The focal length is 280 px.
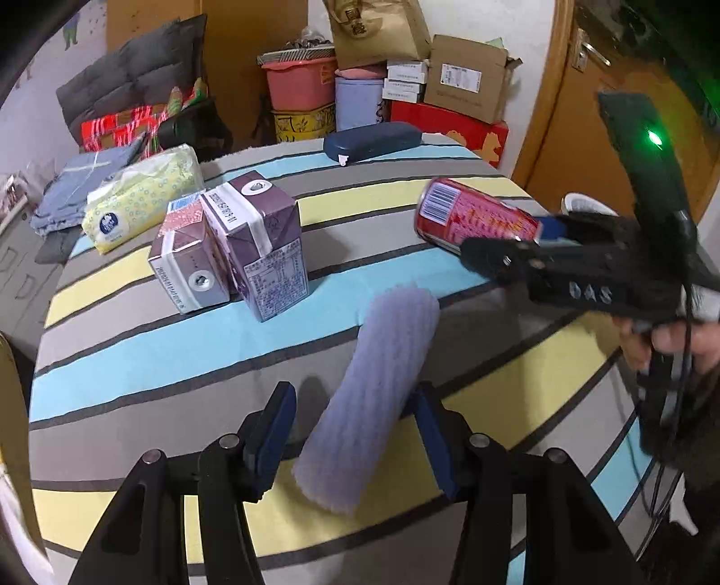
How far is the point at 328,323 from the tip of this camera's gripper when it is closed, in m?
0.044

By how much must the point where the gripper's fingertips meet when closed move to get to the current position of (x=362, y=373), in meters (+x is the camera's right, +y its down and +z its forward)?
(0.003, -0.009, -0.013)

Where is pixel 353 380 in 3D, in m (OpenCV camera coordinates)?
(-0.002, 0.028, 0.117)

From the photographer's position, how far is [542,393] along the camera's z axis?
0.135 m

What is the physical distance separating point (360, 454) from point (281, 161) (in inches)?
12.22

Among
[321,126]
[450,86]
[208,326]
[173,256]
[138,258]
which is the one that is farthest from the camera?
[321,126]

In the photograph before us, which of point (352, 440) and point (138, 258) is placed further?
point (138, 258)

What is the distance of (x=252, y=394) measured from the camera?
13.1 cm

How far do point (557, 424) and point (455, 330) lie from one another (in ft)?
0.296

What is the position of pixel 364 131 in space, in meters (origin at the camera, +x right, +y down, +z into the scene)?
(0.010, -0.228, 0.289)

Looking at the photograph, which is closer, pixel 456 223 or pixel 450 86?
pixel 456 223

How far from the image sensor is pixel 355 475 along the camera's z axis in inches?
3.73

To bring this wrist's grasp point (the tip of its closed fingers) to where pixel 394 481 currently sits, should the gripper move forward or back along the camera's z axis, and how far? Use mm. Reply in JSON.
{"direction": "back", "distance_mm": 20}

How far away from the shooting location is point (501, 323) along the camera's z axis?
163mm

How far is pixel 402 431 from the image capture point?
0.125 meters

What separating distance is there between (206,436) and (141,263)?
167 mm

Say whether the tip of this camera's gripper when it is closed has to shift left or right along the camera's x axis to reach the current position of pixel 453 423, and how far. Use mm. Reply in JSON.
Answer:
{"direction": "right", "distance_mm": 32}

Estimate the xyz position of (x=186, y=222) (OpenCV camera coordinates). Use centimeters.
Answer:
(-9.8, -5.3, 13.1)

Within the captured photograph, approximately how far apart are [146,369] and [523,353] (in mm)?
236

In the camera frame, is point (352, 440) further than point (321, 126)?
No

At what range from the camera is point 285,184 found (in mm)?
250

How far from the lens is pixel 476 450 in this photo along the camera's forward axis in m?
0.068

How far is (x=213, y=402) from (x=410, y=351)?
4.09 inches

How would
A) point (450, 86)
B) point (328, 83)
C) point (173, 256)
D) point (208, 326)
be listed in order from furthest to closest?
point (328, 83) → point (450, 86) → point (208, 326) → point (173, 256)

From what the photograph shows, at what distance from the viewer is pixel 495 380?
14.1cm

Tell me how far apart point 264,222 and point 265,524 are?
0.135 meters

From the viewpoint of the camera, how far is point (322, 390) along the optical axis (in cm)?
13.5
